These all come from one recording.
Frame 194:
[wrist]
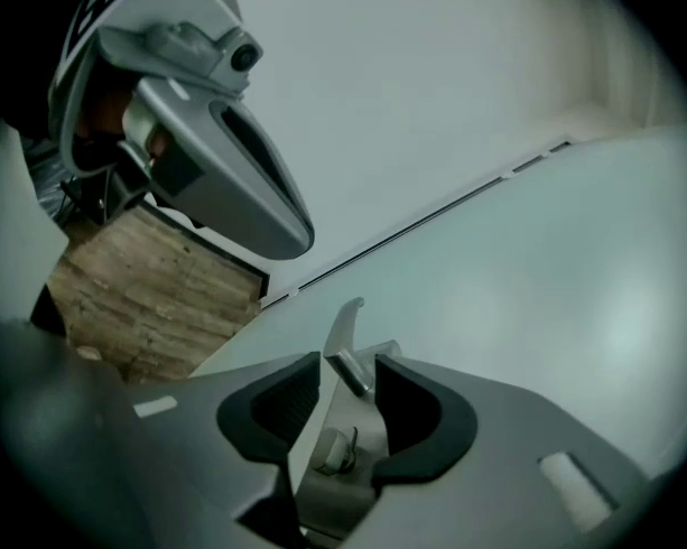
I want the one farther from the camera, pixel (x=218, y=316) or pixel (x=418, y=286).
pixel (x=218, y=316)
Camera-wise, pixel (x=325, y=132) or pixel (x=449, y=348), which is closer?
pixel (x=449, y=348)
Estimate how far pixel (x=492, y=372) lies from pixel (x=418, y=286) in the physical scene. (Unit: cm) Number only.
38.4
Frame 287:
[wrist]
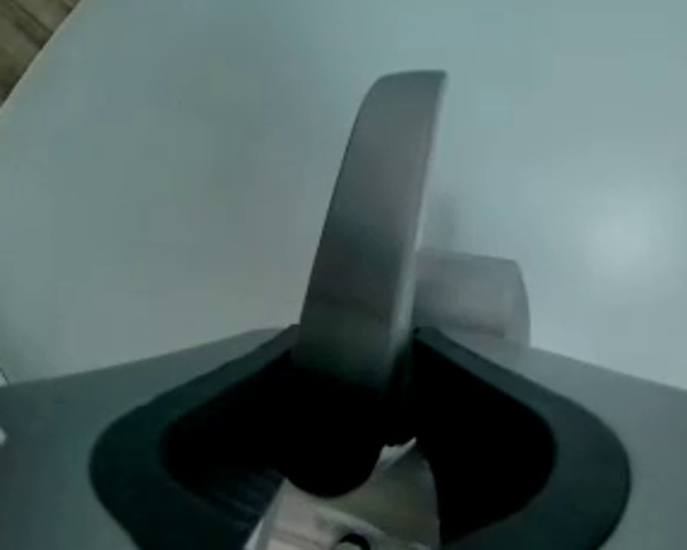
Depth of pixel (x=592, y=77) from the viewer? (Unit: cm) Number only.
13.8
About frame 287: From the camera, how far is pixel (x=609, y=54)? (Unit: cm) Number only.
13.4
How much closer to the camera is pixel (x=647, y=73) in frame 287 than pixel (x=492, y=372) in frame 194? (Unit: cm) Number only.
22.2
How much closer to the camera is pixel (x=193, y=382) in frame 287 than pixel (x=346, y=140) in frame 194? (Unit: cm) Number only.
50.7
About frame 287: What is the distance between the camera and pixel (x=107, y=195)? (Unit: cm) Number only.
30.1
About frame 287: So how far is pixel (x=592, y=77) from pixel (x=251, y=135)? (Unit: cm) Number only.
21.5
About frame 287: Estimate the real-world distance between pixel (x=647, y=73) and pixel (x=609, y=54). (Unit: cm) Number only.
2.2
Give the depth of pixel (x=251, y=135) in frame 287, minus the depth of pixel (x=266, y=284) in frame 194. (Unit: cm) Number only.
-93.4
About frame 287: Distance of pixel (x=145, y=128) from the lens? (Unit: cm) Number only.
30.0
